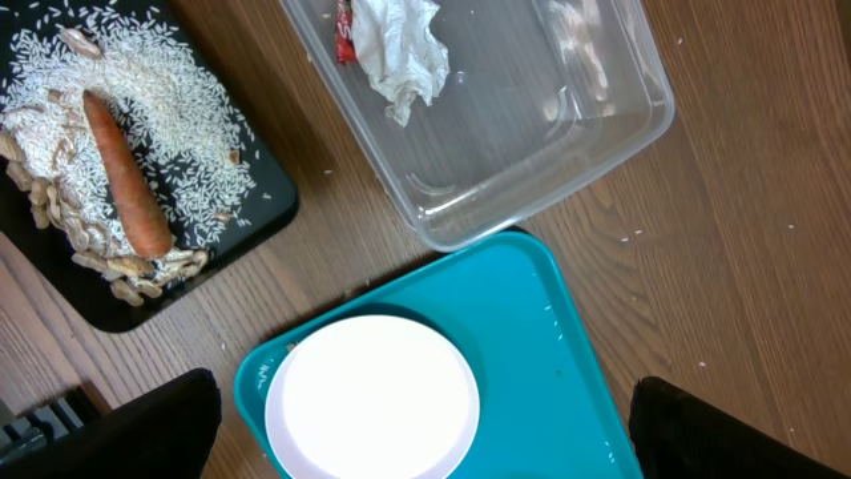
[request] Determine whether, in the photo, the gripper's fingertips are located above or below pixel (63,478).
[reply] above
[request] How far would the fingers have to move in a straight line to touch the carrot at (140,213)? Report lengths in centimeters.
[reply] 30.5 cm
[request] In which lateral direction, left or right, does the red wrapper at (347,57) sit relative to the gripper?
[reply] left
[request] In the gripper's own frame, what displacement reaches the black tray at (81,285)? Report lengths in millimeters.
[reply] left 269 mm, down 105 mm, forward 212 mm
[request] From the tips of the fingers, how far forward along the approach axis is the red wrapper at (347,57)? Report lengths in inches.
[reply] 10.9 in
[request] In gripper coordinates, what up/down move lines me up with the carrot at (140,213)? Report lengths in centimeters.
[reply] down 4.7 cm
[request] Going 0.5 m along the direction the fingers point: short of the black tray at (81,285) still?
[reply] nope
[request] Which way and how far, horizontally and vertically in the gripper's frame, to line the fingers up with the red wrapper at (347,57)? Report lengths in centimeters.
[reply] left 6.0 cm, up 5.4 cm
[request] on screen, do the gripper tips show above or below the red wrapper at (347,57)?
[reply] below
